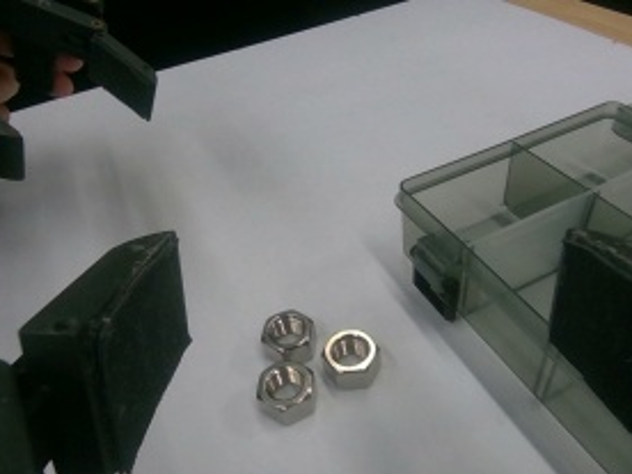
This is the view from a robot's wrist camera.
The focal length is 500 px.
- Please work out how wide the shiny metal nut near [285, 337] is. In cm, please. Reply in plain English.
- I'd estimate 2.2 cm.
- What depth would a depth sensor at the camera report for the shiny metal nut near [285, 337]? In cm, please. Reply in plain English.
- Depth: 21.4 cm.
